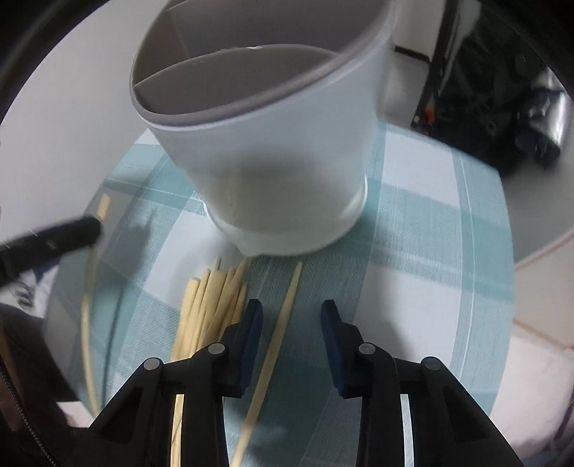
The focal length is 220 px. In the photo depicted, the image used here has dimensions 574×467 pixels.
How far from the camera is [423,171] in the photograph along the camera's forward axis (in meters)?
0.16

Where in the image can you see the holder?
(258, 143)

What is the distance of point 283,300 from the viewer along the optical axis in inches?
4.93

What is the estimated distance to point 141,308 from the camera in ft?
0.41

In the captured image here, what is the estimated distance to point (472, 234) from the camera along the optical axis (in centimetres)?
13.1

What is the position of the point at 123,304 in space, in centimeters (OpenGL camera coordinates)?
(-12.7, -4.2, -12.7)

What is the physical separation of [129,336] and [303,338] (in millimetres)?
124

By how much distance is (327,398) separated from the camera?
3.97 inches

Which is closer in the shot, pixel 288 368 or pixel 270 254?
pixel 288 368

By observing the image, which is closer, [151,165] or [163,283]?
[163,283]

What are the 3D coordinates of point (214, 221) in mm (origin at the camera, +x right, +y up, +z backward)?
(-53, 18, -144)

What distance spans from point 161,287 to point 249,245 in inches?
2.77

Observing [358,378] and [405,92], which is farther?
[405,92]

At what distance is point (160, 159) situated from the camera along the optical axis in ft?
0.60

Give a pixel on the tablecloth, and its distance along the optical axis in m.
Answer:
[413,287], 0.122 m

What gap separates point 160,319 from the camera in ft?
0.40

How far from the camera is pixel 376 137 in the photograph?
17.4cm

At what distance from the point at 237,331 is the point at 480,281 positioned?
164 mm

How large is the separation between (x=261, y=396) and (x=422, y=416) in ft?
0.28
